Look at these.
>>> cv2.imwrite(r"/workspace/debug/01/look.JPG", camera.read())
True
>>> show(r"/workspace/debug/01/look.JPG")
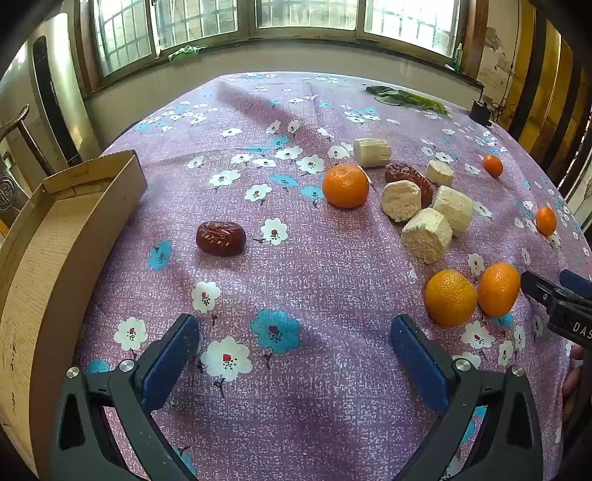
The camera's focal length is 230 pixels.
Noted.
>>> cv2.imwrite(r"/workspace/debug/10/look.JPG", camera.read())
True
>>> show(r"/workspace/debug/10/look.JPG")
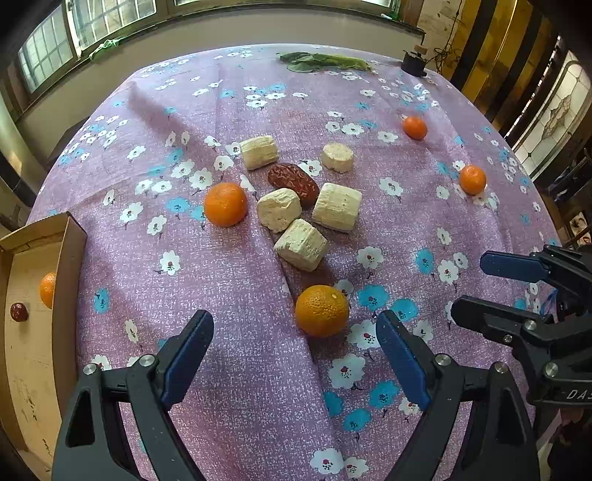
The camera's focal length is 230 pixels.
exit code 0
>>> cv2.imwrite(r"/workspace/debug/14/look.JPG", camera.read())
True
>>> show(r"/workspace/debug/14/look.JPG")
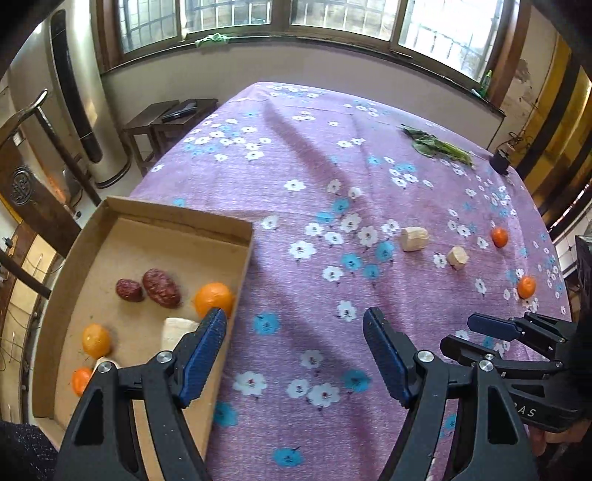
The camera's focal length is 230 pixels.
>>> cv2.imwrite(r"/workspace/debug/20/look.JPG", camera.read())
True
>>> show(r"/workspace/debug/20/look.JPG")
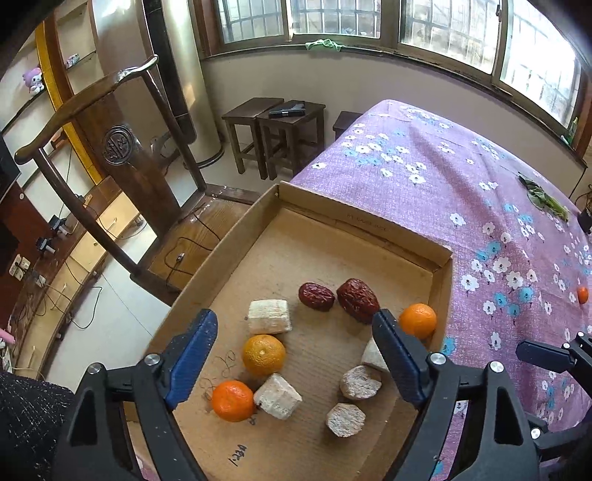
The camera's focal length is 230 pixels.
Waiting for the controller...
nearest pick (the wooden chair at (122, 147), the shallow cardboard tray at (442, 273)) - the shallow cardboard tray
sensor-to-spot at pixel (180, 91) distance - 44.9 in
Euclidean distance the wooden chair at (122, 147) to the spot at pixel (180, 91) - 45.7 in
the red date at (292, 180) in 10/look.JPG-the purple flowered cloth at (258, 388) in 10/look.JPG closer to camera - the purple flowered cloth
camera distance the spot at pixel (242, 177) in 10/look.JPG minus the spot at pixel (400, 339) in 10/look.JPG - 3.8 in
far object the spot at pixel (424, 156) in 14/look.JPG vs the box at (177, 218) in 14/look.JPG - the spot at pixel (424, 156) in 14/look.JPG
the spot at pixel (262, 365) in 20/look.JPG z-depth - 5.9 in
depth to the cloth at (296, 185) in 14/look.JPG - 11.8 in
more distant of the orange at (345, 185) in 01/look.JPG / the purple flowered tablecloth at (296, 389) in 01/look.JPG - the orange
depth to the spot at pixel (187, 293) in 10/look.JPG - 5.8 in
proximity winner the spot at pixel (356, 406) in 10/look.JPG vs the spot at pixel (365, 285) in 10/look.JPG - the spot at pixel (356, 406) in 10/look.JPG
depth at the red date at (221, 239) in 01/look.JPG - 5.1 in
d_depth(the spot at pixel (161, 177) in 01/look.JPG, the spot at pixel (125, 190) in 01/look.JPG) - 2.0 in
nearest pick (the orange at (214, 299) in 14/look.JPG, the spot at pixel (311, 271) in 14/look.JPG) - the orange at (214, 299) in 14/look.JPG
